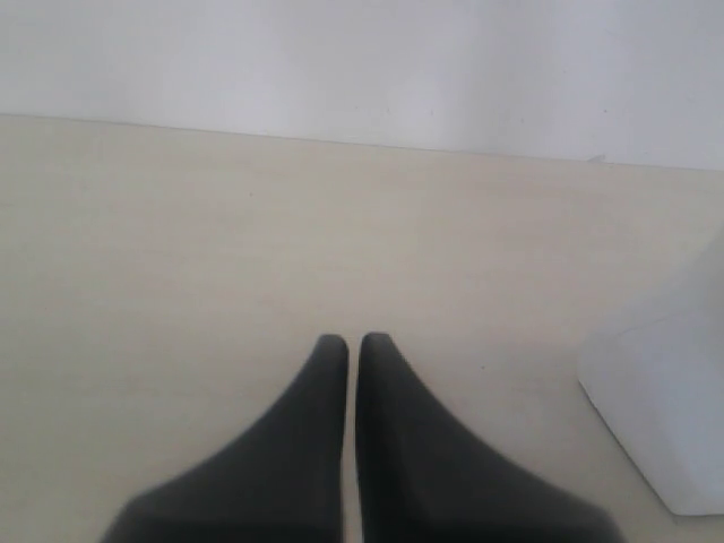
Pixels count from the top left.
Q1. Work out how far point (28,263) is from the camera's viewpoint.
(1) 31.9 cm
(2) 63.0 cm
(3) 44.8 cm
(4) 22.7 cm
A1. (3) 44.8 cm

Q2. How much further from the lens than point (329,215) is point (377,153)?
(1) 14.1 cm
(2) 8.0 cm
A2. (1) 14.1 cm

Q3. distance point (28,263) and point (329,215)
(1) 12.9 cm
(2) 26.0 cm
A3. (2) 26.0 cm

